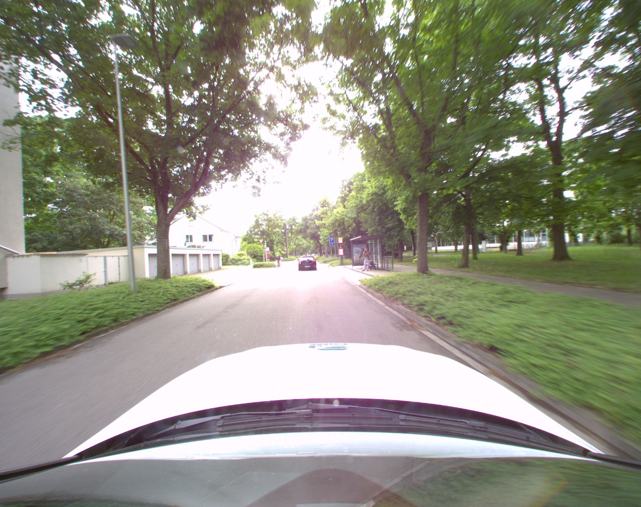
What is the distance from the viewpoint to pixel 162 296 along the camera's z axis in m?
8.11

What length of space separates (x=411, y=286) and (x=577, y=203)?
1125 centimetres

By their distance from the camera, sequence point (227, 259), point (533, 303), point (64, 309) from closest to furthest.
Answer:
point (533, 303), point (64, 309), point (227, 259)

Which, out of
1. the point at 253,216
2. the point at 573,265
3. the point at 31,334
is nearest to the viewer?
the point at 31,334

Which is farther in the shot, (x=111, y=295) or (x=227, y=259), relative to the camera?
(x=227, y=259)

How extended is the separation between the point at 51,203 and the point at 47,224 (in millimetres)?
2343

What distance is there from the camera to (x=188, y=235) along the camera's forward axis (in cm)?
4109

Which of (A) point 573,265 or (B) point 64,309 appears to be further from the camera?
(A) point 573,265

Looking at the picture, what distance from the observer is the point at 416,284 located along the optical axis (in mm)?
6819

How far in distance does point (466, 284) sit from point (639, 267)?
354 inches

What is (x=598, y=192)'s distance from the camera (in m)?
5.23

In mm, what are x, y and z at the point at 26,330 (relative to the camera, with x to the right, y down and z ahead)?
(-5252, 1363, 4213)

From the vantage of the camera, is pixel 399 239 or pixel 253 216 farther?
pixel 253 216

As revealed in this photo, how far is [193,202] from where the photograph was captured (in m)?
12.0

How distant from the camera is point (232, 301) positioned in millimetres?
8507

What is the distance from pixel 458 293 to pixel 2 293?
17.8 meters

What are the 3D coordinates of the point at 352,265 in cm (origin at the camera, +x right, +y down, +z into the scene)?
(273, 135, 2408)

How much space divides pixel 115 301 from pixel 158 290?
69.1 inches

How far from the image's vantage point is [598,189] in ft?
17.2

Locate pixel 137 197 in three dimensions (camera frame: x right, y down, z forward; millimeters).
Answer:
(-10606, -3036, 13578)

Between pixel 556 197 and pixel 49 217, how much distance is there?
1606 inches

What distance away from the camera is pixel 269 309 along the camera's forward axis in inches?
267

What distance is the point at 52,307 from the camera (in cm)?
536
